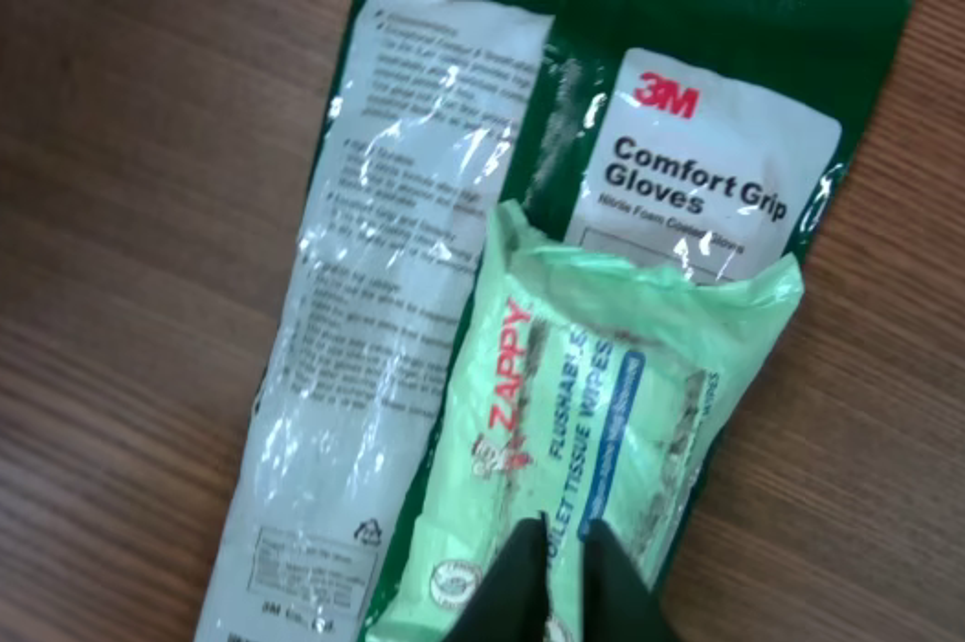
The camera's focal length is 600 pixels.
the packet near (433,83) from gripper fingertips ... 12 cm
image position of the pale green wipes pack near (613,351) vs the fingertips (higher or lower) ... higher
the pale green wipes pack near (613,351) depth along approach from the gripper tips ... 5 cm
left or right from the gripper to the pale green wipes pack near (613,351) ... right
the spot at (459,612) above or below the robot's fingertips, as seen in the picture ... below
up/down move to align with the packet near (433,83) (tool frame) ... up 6 cm
